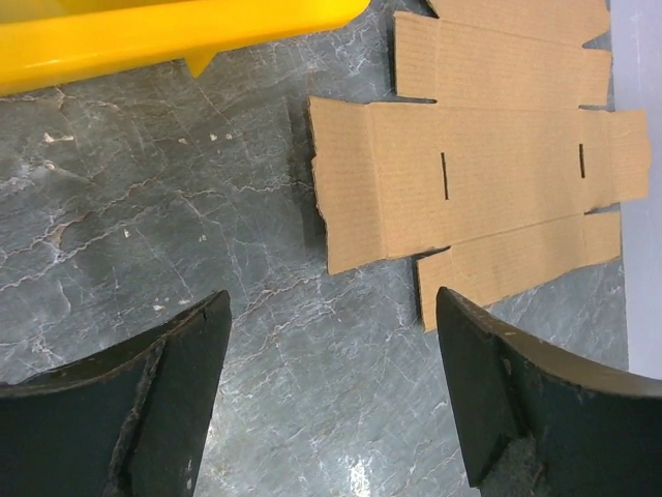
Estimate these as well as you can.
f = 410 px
Query: Which is farther out, the spot at pixel (x=49, y=249) or the spot at pixel (x=211, y=274)?
Result: the spot at pixel (x=211, y=274)
Query: What's the camera's distance to the spot at pixel (x=499, y=147)?
Result: 29.0 cm
Query: Q: distance between the spot at pixel (x=146, y=445) and the spot at pixel (x=49, y=249)?
Result: 10.1 cm
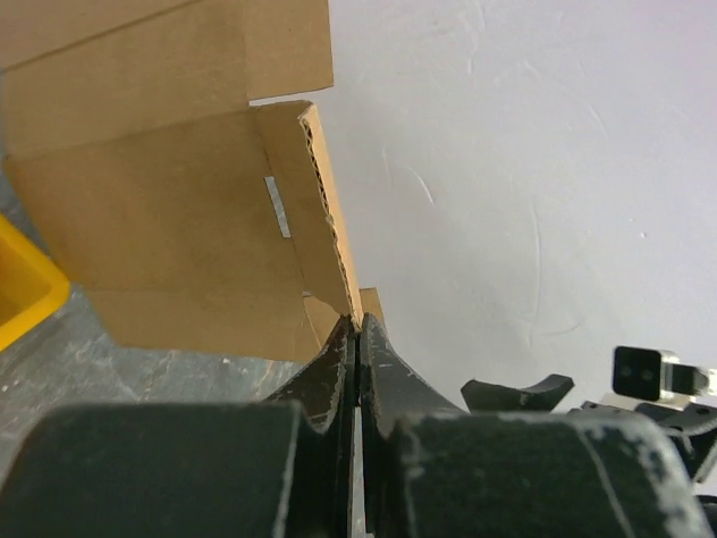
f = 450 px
Query: Which is farther out, the spot at pixel (x=184, y=24) or the spot at pixel (x=342, y=388)?
Result: the spot at pixel (x=184, y=24)
Query: What's the camera's distance to the spot at pixel (x=596, y=236)?
Result: 52.2 cm
Query: Q: distance between the spot at pixel (x=342, y=388) and the spot at pixel (x=455, y=144)?
Result: 51.0 cm
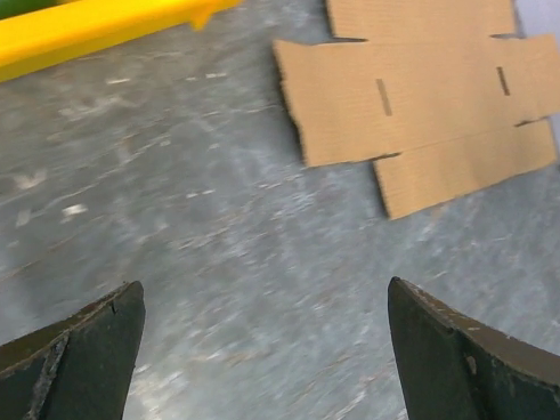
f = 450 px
Query: Which is farther out, the spot at pixel (x=173, y=147) or the spot at pixel (x=422, y=239)?
Result: the spot at pixel (x=422, y=239)
Query: What's the camera's distance to the spot at pixel (x=140, y=169)?
Result: 24.6 cm
Query: Q: distance between the spot at pixel (x=140, y=169) and the spot at pixel (x=422, y=239)?
Result: 22.5 cm
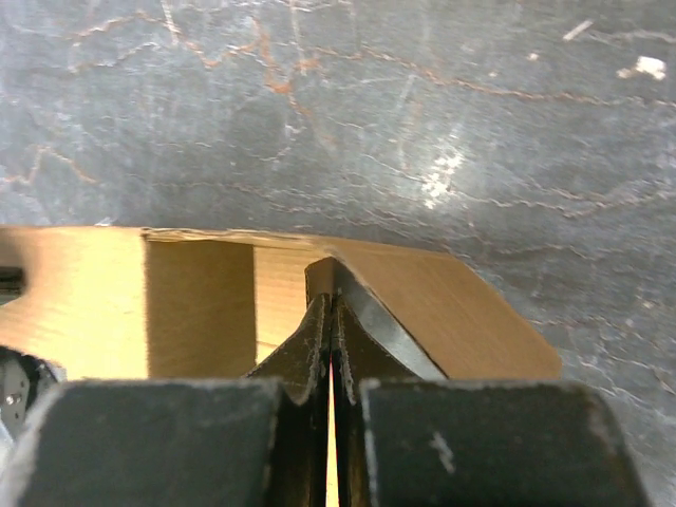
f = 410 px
Query: Which is farther out, the spot at pixel (x=163, y=425) or the spot at pixel (x=35, y=349)?
Result: the spot at pixel (x=35, y=349)
Query: What's the camera's distance to the spot at pixel (x=656, y=388)?
Result: 12.4 cm
Query: Q: distance between the spot at pixel (x=254, y=57) and the spot at pixel (x=54, y=381)?
Result: 33.1 cm
